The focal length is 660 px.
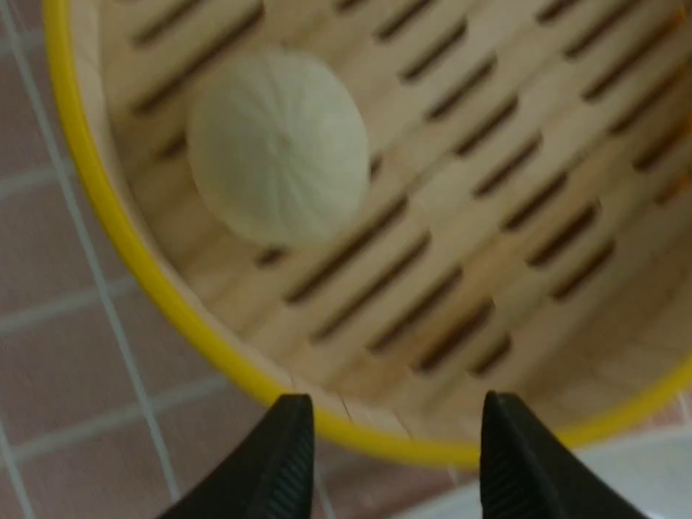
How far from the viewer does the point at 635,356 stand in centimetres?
20.4

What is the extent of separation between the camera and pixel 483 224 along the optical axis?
0.221m

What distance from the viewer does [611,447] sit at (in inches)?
9.27

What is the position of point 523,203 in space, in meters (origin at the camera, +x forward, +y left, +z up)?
(0.224, -0.061, 0.019)

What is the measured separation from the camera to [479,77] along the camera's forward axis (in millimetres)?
223

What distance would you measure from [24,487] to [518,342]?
0.578 ft

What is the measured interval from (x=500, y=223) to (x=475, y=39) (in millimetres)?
62

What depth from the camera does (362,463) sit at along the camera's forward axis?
24.3 centimetres

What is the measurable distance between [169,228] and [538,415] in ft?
0.422

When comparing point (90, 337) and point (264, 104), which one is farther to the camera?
point (90, 337)

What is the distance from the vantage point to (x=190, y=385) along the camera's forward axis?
0.779 feet

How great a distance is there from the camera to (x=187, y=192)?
21.2 centimetres

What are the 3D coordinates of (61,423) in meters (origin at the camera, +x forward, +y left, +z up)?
(0.233, 0.098, -0.057)

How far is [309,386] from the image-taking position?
0.209 meters

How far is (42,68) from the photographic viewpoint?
0.747 ft

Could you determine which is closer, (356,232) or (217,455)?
(356,232)

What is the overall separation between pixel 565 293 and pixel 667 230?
0.039 meters

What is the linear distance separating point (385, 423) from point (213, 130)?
104mm

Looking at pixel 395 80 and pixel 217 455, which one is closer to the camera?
pixel 395 80

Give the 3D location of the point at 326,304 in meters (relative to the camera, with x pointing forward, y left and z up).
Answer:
(0.214, 0.006, -0.015)

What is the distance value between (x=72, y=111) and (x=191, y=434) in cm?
12.1
